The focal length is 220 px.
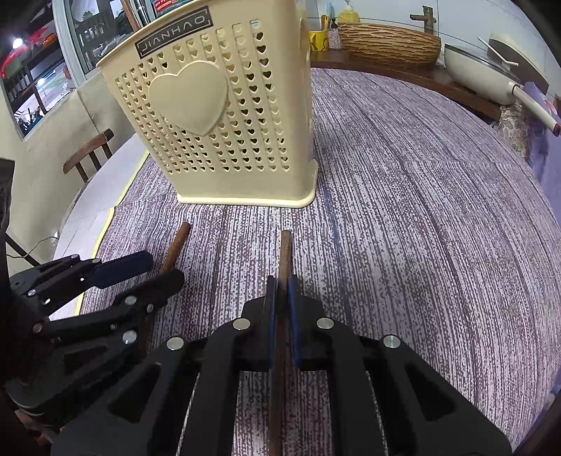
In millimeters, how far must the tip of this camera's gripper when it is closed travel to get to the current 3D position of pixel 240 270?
31

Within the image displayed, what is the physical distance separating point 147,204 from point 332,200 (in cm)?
19.0

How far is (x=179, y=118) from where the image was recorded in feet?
0.376

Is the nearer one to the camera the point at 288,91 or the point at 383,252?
the point at 288,91

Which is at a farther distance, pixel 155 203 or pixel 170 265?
pixel 155 203

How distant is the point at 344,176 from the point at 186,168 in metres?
0.135

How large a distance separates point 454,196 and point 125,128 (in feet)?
3.518

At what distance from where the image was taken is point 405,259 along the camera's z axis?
12.6 centimetres

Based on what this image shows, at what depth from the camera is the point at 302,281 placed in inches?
5.12

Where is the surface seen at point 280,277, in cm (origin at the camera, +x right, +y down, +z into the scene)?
(0.0, 3.1, 13.1)

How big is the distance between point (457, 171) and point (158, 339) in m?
0.307

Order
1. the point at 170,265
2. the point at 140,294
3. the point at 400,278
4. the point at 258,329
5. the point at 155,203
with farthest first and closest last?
the point at 155,203, the point at 170,265, the point at 400,278, the point at 140,294, the point at 258,329

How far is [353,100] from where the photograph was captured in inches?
11.12

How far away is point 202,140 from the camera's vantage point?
5.11 inches

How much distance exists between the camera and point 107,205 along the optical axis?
22.4 centimetres

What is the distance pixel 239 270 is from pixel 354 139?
179 millimetres

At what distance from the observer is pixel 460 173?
163 millimetres

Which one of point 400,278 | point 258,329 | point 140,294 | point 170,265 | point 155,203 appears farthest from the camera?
point 155,203

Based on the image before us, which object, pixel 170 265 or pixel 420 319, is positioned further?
pixel 170 265

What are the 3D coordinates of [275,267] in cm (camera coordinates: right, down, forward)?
(-0.3, 2.6, 13.9)

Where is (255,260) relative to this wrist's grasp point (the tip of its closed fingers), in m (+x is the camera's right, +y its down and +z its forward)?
(-0.018, -0.014, 0.016)

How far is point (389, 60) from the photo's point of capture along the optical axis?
17.78 inches

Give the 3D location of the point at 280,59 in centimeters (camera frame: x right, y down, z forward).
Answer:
(0.0, -7.9, 7.9)

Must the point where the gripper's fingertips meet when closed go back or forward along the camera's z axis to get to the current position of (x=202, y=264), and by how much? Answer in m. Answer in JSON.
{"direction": "forward", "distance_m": 0.019}

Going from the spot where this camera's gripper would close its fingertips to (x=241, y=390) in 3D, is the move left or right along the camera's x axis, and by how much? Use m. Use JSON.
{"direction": "left", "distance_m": 0.023}

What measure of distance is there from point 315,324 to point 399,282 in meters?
0.073

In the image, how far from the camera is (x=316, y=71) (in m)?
0.421
